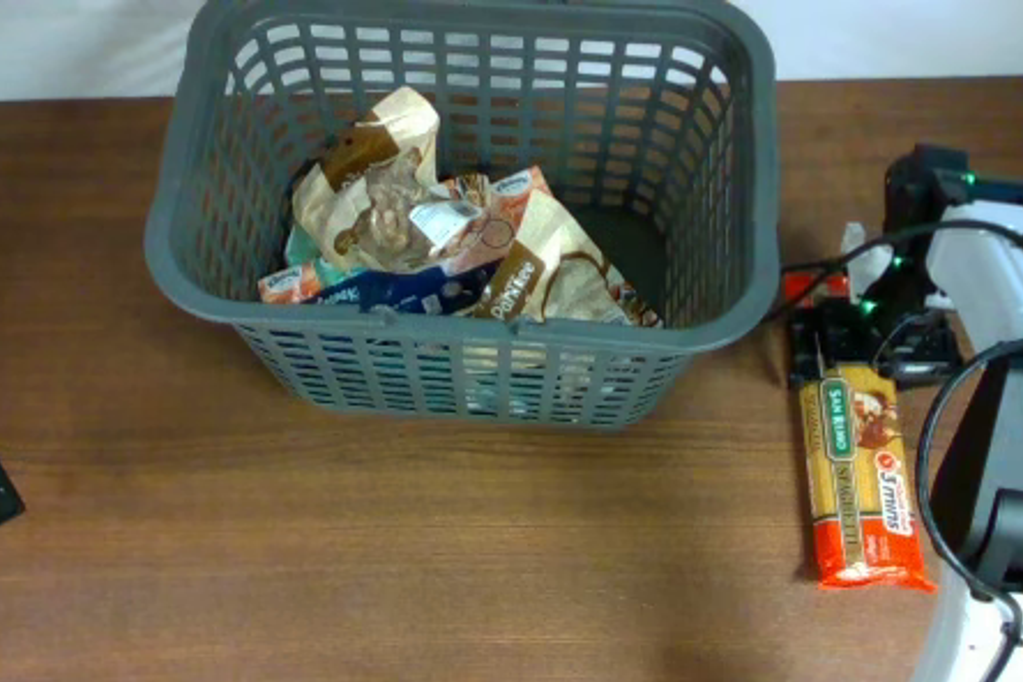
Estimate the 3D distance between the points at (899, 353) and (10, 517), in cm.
69.6
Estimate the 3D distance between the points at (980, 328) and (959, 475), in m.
0.110
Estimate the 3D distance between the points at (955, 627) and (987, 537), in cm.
7.3
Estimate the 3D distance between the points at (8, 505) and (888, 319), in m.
0.675
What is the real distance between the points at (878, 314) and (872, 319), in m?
0.011
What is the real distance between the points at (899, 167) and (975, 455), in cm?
34.9
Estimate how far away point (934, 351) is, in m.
0.872
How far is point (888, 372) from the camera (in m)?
0.877
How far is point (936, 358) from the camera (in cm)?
86.9
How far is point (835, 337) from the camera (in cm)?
87.4
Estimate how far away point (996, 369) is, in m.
0.557
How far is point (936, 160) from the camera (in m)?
0.801
